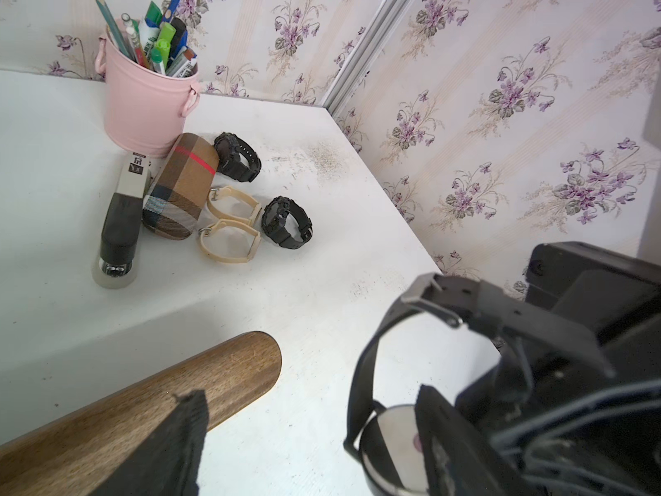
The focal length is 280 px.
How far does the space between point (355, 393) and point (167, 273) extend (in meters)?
0.277

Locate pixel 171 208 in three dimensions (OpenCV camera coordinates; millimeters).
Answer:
(-182, -42, 304)

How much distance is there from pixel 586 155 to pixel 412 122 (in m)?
0.337

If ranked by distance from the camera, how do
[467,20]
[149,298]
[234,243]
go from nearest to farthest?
[149,298] → [234,243] → [467,20]

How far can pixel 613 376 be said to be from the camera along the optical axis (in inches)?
3.06

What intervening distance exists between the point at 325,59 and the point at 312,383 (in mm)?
665

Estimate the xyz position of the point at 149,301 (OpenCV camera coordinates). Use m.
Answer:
(-0.189, 0.052, 0.278)

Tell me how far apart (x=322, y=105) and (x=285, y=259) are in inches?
21.81

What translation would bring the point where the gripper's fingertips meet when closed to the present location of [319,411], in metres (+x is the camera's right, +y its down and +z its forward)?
(-0.008, 0.131, 0.234)

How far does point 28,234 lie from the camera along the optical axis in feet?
0.801

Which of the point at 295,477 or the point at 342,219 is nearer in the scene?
the point at 295,477

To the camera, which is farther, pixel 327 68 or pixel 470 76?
pixel 327 68

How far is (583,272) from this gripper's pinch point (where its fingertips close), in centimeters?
11.2

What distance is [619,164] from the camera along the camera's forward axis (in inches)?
20.27

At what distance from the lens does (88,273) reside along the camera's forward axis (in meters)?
0.258

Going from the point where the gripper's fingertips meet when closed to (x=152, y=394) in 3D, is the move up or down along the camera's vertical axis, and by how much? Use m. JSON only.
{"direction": "down", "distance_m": 0.040}

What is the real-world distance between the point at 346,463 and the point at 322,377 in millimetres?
88

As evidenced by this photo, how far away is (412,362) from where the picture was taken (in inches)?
18.12

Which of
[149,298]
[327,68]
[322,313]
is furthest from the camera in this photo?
[327,68]

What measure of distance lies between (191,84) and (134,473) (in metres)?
0.370

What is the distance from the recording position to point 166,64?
301 millimetres

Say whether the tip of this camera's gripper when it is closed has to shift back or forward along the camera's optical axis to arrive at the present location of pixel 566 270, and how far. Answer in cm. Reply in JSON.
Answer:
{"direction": "forward", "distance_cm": 3.0}

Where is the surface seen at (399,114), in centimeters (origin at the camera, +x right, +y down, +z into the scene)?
(17.2, -31.6, 71.2)

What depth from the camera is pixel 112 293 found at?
0.861ft

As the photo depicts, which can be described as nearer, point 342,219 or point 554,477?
point 554,477

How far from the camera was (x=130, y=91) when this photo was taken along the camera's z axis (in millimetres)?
293

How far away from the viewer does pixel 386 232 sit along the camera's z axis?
0.610 m
